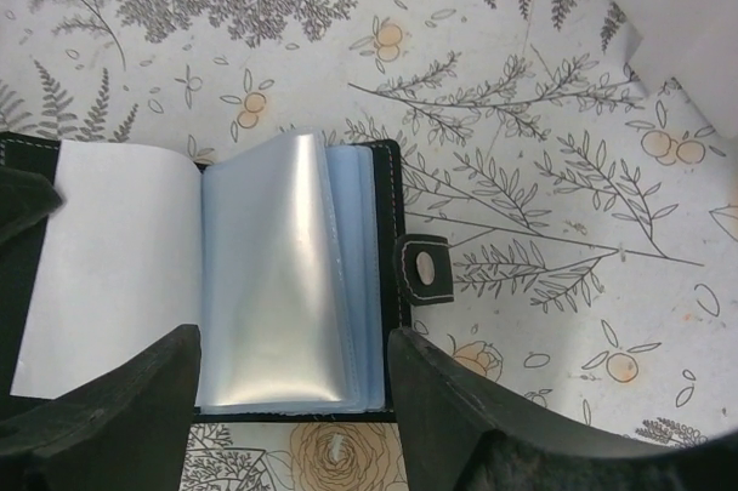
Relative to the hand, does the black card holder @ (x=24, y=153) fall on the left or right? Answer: left
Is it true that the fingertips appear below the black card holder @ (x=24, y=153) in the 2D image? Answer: yes
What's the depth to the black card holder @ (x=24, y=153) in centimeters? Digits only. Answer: 18.4
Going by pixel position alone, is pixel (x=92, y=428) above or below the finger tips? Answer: below
